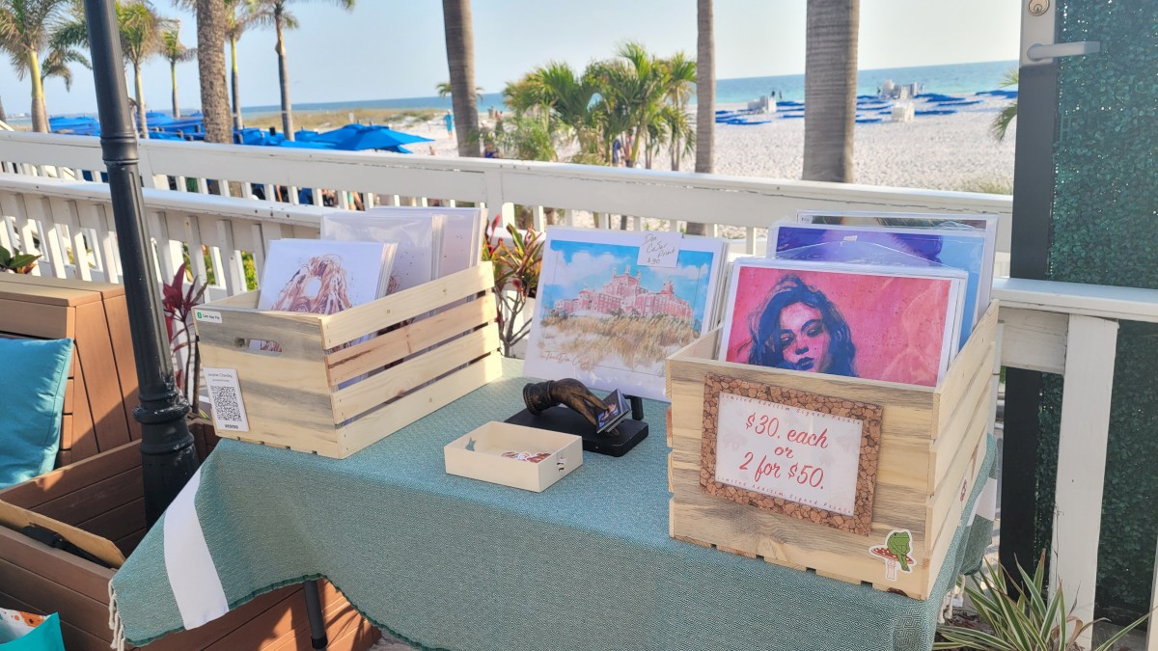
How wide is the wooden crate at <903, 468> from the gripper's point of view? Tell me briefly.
Around 0.27 m, I'd say.
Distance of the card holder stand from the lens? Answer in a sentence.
It's 1.66 m away.
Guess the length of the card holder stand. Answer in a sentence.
My estimate is 0.20 m.
